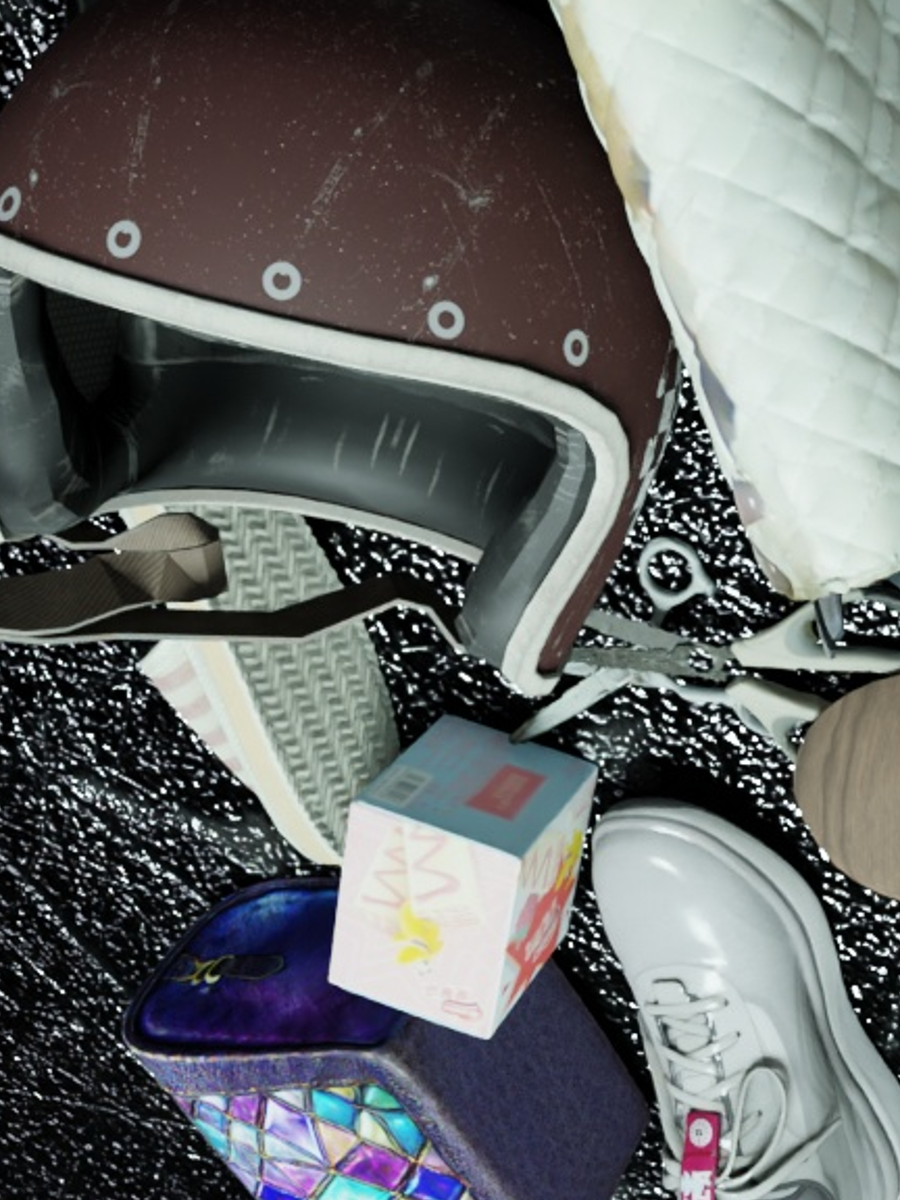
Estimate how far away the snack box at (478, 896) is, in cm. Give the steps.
Endpoints: (503, 732), (408, 1014)
Physical span ≈ 12.9 cm
Span in pixels = √((503 - 408)² + (1014 - 732)²) = 298 px
Focal length ≈ 1910 px
Depth = focal length · physical span / span in pixels = 1910 · 12.9 / 298 = 82.7 cm
